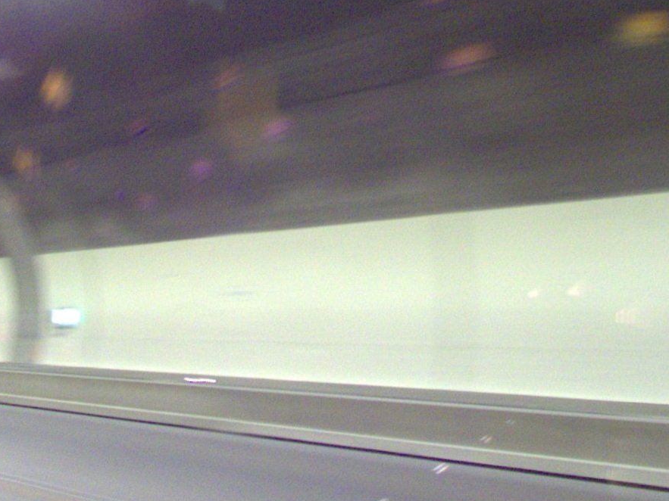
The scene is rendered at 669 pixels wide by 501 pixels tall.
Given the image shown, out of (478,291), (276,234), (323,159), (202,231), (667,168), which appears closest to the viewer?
(667,168)

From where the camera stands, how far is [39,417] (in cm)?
1015

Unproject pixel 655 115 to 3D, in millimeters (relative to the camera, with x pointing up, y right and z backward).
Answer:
(1766, 4320, -11160)

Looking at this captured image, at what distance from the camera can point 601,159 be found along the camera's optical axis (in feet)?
38.6

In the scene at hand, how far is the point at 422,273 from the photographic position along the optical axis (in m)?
13.7

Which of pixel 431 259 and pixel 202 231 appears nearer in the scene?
pixel 431 259

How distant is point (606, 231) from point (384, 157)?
3.74 meters

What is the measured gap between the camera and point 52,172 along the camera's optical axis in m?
17.9

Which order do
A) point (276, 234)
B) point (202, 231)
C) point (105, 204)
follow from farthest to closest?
point (105, 204), point (202, 231), point (276, 234)

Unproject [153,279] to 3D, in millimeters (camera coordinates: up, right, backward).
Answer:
(-656, -4310, -17558)

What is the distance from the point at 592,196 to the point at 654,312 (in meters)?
1.88

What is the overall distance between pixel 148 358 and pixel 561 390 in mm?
9439

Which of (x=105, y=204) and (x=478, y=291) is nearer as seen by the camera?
(x=478, y=291)

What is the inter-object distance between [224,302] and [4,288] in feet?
28.6

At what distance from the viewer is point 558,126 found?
11.8 m

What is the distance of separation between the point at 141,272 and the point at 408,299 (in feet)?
23.3

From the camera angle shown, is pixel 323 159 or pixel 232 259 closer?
pixel 323 159

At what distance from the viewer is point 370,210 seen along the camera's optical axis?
46.1 feet

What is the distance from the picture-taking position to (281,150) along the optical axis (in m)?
14.4

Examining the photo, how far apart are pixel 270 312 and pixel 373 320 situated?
2.49 m

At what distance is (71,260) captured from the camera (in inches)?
754

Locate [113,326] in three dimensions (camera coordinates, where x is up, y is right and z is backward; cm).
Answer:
(-184, -553, -1833)

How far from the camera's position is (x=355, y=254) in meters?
14.4
